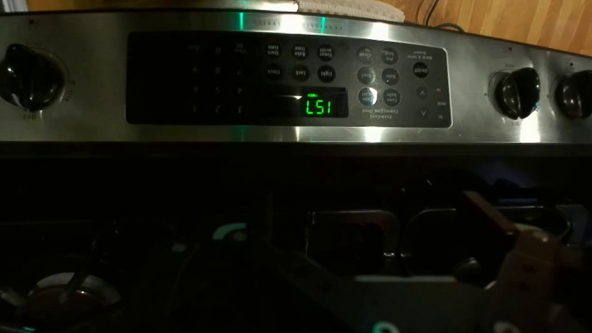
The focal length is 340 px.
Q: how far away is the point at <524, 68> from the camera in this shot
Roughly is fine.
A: approximately 34 centimeters
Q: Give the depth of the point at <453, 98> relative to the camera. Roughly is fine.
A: approximately 35 centimeters
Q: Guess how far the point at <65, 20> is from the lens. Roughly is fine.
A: approximately 29 centimeters
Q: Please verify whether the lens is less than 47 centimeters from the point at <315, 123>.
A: yes
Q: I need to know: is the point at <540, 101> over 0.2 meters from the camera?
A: yes
